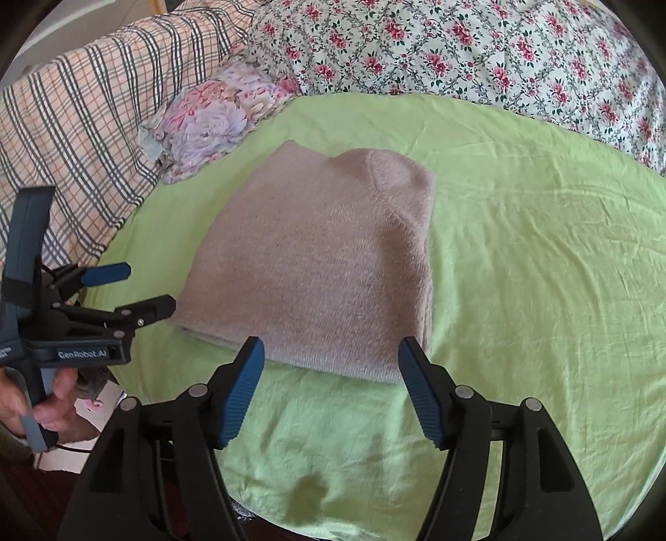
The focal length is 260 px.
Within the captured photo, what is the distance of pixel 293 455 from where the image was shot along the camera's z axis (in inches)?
5.99

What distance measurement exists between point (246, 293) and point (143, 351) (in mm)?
155

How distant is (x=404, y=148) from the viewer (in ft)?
1.23

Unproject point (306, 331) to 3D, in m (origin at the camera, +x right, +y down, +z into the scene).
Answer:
(-0.016, 0.037, 0.174)

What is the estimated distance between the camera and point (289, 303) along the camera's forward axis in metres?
0.19

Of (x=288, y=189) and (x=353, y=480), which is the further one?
(x=288, y=189)

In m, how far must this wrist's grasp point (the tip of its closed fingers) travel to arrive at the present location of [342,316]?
0.05

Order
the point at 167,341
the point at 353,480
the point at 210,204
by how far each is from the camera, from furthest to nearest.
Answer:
the point at 210,204, the point at 167,341, the point at 353,480

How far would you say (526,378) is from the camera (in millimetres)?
140

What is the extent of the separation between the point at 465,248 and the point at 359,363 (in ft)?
0.57

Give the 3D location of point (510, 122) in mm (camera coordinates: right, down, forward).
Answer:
(356, -306, 341)

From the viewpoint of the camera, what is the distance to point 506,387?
0.14m

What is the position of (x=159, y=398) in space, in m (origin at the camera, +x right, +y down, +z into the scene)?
(-0.164, 0.116, 0.186)

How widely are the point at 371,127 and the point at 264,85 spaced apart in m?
0.38

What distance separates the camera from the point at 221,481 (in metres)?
0.04

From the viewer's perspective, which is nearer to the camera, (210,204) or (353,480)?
(353,480)

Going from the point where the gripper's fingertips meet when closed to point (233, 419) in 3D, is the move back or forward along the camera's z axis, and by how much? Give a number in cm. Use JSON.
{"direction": "back", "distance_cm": 5.9}

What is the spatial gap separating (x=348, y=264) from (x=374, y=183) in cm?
11.0

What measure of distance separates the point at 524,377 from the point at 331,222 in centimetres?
20.6

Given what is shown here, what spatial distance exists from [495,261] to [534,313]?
0.07 metres

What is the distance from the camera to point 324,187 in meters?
0.25

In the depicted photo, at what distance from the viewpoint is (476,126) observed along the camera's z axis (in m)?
0.37

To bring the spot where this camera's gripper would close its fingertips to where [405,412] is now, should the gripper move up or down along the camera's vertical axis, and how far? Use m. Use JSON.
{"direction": "down", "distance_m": 0.060}

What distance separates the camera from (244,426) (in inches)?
6.62

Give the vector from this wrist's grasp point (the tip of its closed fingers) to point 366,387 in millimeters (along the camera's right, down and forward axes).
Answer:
(26, 44, 44)

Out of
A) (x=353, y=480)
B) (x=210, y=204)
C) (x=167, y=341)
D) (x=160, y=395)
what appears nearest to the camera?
(x=353, y=480)
